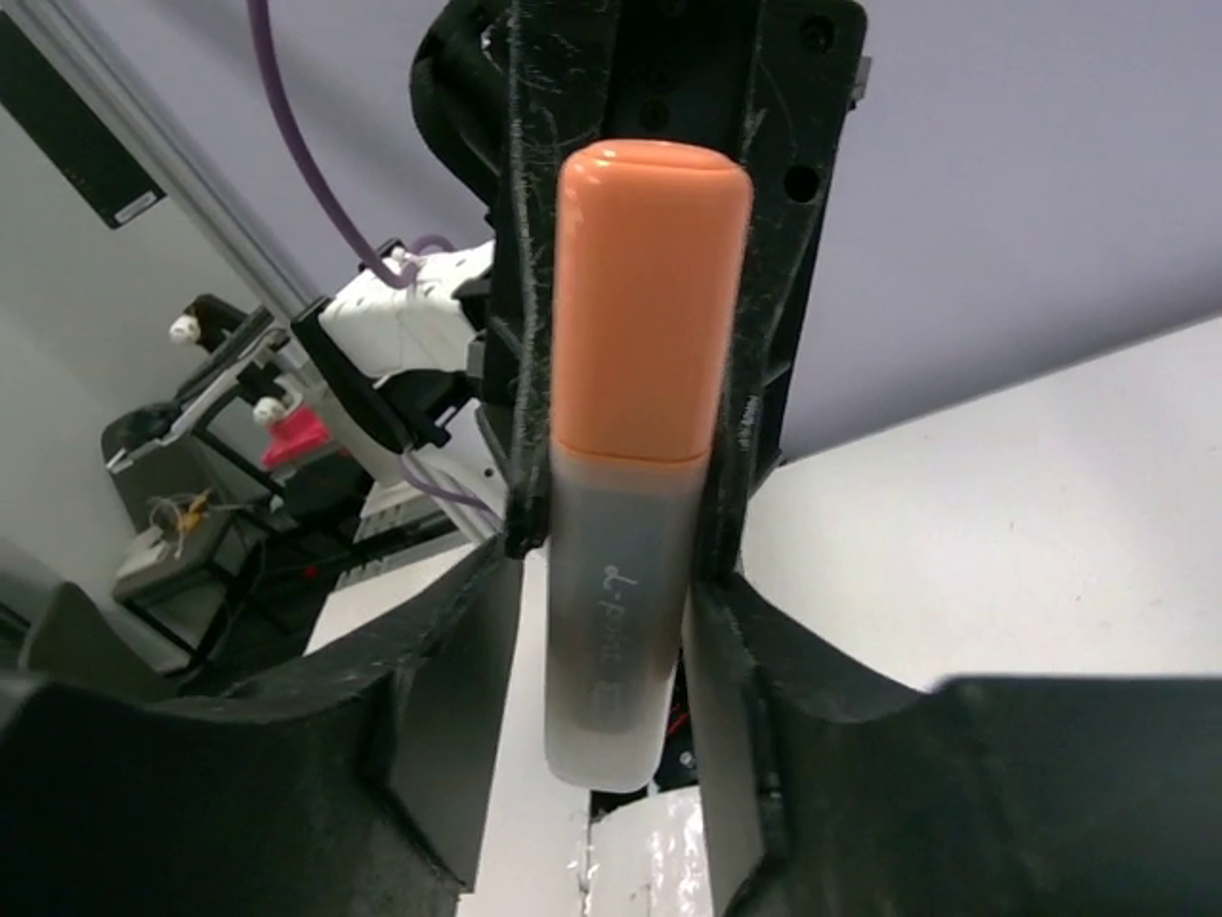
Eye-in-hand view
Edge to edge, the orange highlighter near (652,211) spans 2cm.
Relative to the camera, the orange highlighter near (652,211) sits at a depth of 9cm.
